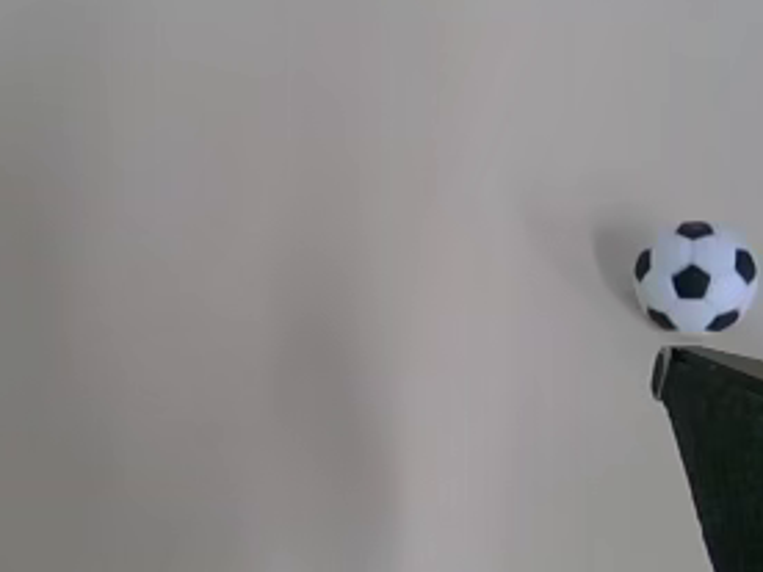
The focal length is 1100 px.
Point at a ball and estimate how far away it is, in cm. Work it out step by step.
Position in the image: (698, 269)
Edge pixels: (637, 277), (758, 277)
Apparent size = 758 - 637 = 121 px
Physical size ≈ 2.3 cm
Depth = focal length · physical size / apparent size = 1100 · 2.3 / 121 = 20.9 cm
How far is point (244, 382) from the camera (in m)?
0.190
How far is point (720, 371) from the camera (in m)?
0.093
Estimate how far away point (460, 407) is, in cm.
19.9
